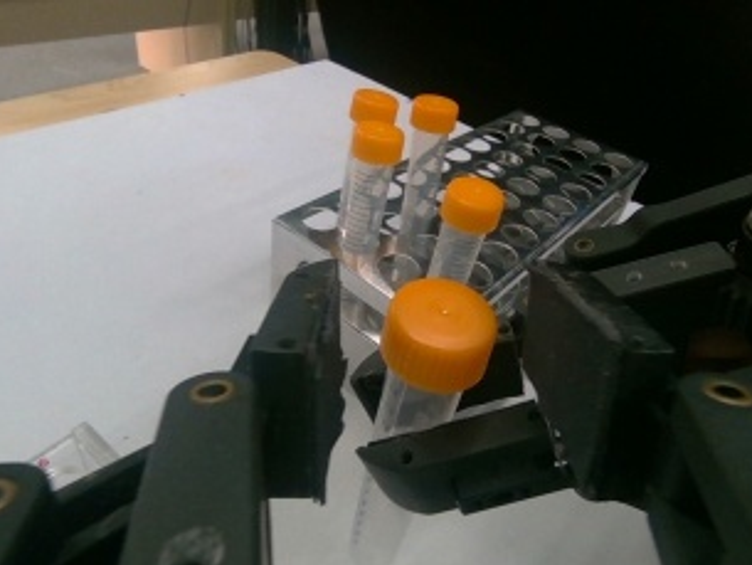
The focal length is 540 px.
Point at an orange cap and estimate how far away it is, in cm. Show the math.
Pixel: (440, 326)
Endpoints: (423, 387), (454, 281)
Span in the image = sqrt((454 - 423)^2 + (387 - 281)^2) = 110 px
Actual span: about 2.2 cm
Distance = focal length * actual span / span in the image = 540 * 2.2 / 110 = 10.8 cm
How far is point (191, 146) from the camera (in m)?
0.424
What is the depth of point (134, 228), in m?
0.339
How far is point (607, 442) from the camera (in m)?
0.076
